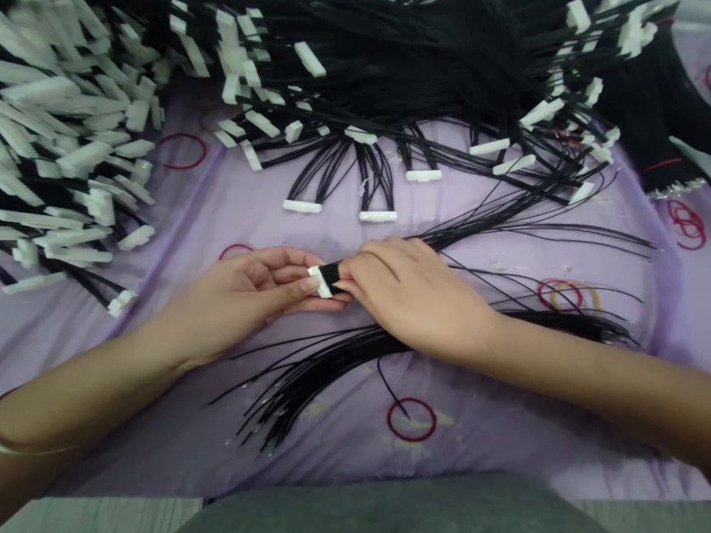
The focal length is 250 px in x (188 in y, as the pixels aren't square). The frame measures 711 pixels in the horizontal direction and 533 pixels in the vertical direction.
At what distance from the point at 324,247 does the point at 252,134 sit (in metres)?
0.158

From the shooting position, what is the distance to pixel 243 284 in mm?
158

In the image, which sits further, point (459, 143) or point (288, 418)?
point (459, 143)

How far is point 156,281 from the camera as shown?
20.1 centimetres

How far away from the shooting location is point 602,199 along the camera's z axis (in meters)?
0.228

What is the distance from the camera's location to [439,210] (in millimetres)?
220

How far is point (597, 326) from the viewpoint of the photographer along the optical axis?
200mm

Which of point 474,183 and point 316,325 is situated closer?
point 316,325

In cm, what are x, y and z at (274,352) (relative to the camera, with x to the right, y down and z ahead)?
(-6.3, 8.8, 19.3)

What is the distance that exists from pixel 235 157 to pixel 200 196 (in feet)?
0.186

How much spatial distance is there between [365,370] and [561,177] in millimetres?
285

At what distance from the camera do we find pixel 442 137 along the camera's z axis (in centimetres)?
23.7

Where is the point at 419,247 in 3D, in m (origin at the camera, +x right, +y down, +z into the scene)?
(0.045, -0.017, 0.170)

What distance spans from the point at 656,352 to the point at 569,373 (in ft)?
0.465

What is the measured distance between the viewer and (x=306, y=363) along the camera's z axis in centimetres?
18.9

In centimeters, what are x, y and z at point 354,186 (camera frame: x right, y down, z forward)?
(0.0, -9.5, 22.2)

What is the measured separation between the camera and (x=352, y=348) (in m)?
0.193

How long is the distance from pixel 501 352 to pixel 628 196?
0.809ft

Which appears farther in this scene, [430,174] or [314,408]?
[430,174]

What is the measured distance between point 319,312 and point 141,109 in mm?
252

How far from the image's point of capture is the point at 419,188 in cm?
22.5
